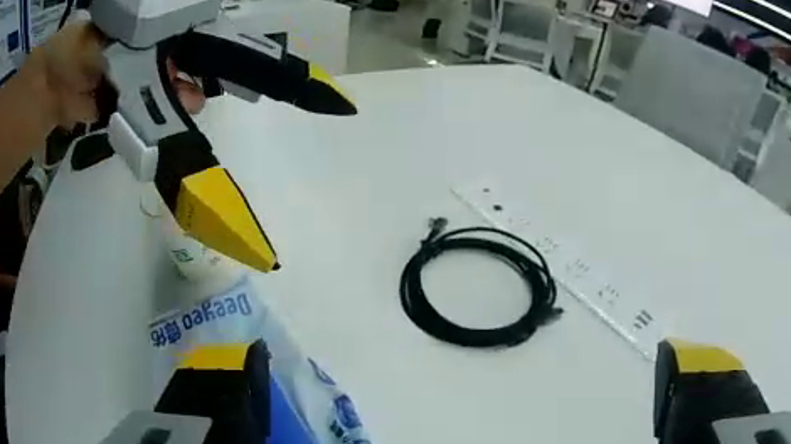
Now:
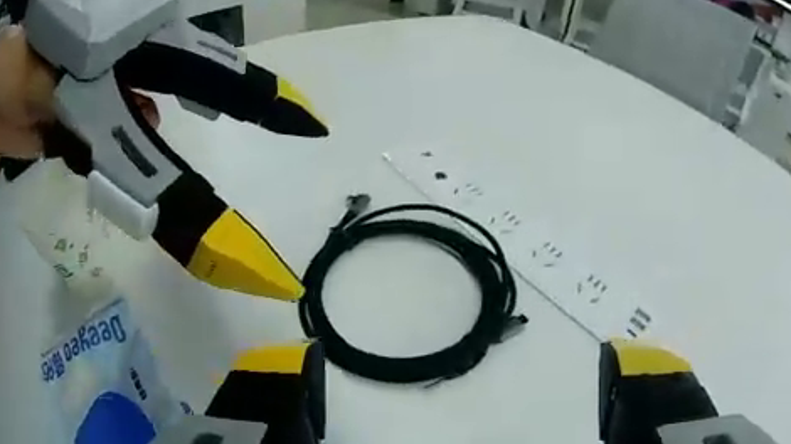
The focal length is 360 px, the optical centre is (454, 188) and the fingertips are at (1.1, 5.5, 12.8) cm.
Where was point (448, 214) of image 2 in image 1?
[506, 236]
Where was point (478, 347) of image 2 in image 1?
[530, 325]
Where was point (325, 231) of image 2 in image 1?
[415, 242]
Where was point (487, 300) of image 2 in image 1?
[535, 297]
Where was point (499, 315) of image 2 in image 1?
[543, 306]
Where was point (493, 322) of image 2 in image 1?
[540, 311]
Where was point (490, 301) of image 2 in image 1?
[538, 298]
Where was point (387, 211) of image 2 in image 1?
[461, 231]
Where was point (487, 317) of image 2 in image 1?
[535, 307]
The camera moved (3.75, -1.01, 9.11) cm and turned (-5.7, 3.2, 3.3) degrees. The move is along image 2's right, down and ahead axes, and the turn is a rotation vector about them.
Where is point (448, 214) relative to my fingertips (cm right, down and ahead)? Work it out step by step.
Same point in image 1: (506, 236)
Lens distortion: small
Corrected for the turn = (506, 236) rotated by (5.7, -3.2, -3.3) degrees = (487, 197)
Disparity in x = 487 - 448 = 39 px
Pixels from centre = 487 - 454 = 33 px
Depth = (focal length * move right - pixels from centre * move ahead) / disparity = (360 * 3.75 - 33 * 9.11) / 39 = (1350 - 300.63) / 39 = 1049.37 / 39 = 26.9 cm
Right of the camera = (x - centre x) * depth / focal length = (448 - 454) * 26.9 / 360 = -0.4 cm
Down from the camera = (y - centre y) * depth / focal length = (214 - 188) * 26.9 / 360 = 1.9 cm
Offset = (right, down, depth) - fingertips = (-0.4, 1.9, 26.9) - (1.1, 5.5, 12.8) = (-1.5, -3.6, 14.1) cm
Would the fingertips close on that exact spot? no
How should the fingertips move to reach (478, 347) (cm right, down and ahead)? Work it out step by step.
Same point in image 1: (530, 325)
Lens distortion: small
Corrected for the turn = (530, 325) rotated by (5.7, -3.2, -3.3) degrees = (514, 280)
Disparity in y = 280 - 347 = -67 px
Pixels from centre = 280 - 188 = 92 px
Depth = (focal length * move down - pixels from centre * move ahead) / disparity = (360 * (-1.01) - 92 * 9.11) / (-67) = (-363.6 - 838.12) / (-67) = -1201.72 / (-67) = 17.9 cm
Right of the camera ≈ 1.3 cm
Down from the camera ≈ 8.5 cm
Offset = (right, down, depth) - fingertips = (1.3, 8.5, 17.9) - (1.1, 5.5, 12.8) = (0.2, 3.0, 5.1) cm
Would the fingertips close on that exact spot? no
